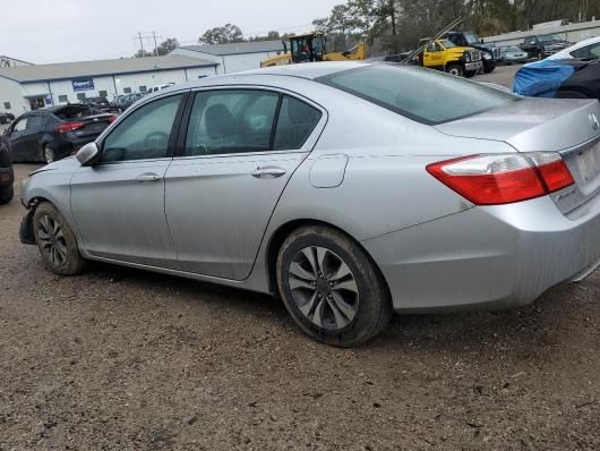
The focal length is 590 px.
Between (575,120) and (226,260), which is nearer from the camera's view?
(575,120)

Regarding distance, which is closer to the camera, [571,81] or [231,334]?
[231,334]

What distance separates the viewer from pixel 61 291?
15.7 ft

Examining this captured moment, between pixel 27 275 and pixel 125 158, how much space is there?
186cm

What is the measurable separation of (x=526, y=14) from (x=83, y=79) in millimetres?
49457

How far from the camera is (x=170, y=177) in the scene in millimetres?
3794

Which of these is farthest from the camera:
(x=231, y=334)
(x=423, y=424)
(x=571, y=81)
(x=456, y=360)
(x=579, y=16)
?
(x=579, y=16)

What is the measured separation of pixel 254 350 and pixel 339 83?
63.2 inches

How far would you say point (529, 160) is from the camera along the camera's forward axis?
261cm

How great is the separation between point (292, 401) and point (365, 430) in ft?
1.39

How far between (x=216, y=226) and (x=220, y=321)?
70 cm

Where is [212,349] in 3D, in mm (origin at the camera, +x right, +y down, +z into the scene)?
(-522, 737, 3503)

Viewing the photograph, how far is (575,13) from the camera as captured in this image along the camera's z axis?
61244mm

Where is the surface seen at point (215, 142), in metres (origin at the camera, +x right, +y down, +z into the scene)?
(-0.53, -0.52, 3.67)

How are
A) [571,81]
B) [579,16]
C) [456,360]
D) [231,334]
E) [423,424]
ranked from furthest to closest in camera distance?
1. [579,16]
2. [571,81]
3. [231,334]
4. [456,360]
5. [423,424]

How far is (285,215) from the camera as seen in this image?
10.4ft

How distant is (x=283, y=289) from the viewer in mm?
3388

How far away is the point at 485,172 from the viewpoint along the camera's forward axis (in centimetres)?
257

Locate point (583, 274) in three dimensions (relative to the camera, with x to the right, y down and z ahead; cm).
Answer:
(136, 24, 285)

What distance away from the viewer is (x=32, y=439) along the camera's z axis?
274cm

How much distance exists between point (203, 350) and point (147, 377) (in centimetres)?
39

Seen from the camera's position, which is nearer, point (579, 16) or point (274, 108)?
point (274, 108)

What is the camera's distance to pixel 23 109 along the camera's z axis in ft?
207
